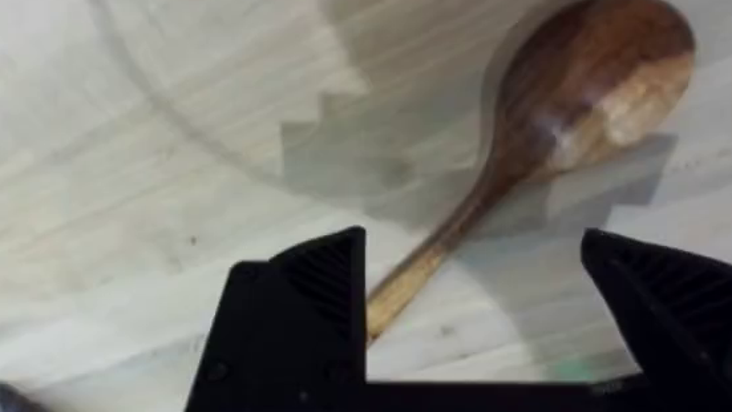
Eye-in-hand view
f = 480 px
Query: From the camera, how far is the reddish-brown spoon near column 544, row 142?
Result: The depth of the reddish-brown spoon near column 544, row 142 is 210 millimeters.
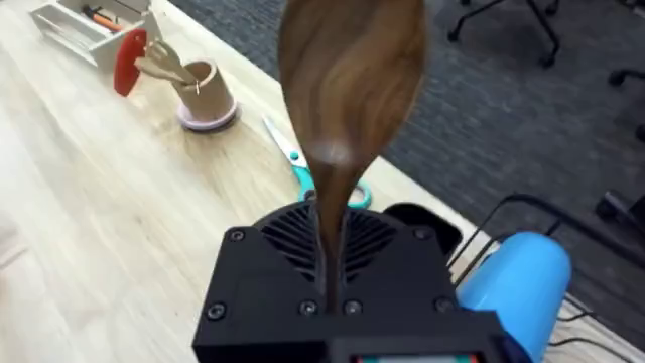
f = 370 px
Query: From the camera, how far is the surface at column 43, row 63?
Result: The depth of the surface at column 43, row 63 is 579 millimeters.
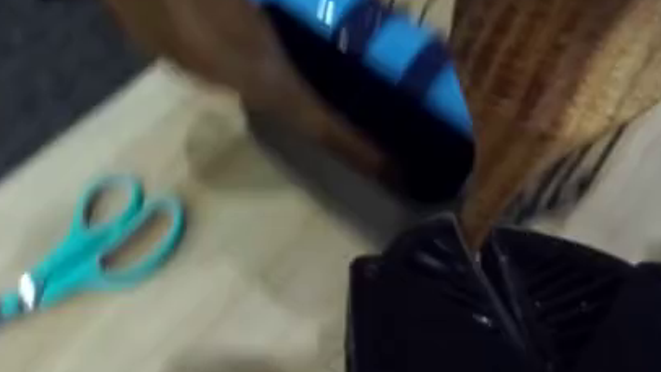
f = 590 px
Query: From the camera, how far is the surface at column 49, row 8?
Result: The depth of the surface at column 49, row 8 is 1591 millimeters.
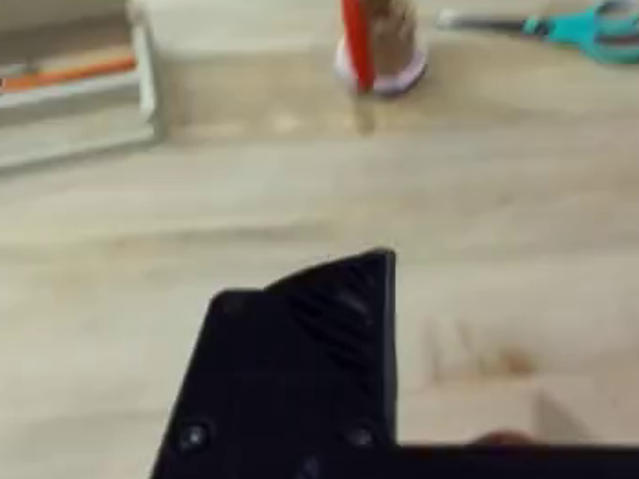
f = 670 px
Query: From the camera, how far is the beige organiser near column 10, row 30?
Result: The depth of the beige organiser near column 10, row 30 is 582 millimeters.
